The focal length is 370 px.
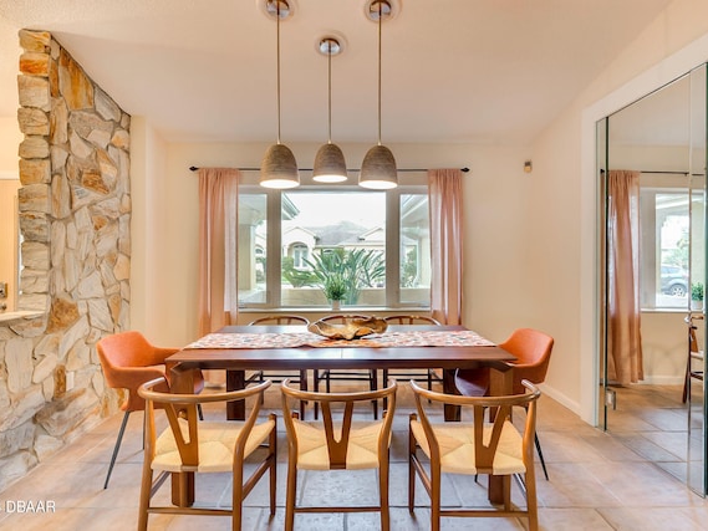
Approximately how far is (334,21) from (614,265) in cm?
258

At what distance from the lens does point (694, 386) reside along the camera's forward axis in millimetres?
2141

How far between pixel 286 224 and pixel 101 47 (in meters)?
2.01

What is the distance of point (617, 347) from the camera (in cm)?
273

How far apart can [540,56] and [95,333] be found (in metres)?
3.85

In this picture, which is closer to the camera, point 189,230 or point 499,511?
point 499,511

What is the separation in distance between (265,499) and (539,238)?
3.18m

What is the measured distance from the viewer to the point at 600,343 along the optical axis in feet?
9.24

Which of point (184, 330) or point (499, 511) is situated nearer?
point (499, 511)

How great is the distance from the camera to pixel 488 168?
3815 millimetres

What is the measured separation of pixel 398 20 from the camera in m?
2.29

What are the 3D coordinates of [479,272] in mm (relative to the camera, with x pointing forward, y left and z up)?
(3829, -1299, -77)

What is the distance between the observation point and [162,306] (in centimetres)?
367

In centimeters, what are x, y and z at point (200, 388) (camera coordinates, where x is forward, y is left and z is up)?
(237, 98, -79)

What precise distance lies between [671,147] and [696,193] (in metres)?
0.39

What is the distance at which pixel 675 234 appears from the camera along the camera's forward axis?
231 cm

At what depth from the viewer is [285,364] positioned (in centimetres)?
185

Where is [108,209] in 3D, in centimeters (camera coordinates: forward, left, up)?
(295, 196, 45)

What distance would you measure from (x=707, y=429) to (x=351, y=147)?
3.38m

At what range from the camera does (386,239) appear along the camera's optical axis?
389 cm

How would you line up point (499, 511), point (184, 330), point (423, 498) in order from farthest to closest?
point (184, 330) → point (423, 498) → point (499, 511)

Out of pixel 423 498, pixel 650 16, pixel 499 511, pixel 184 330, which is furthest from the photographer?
pixel 184 330

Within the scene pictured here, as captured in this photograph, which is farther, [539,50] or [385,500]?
[539,50]
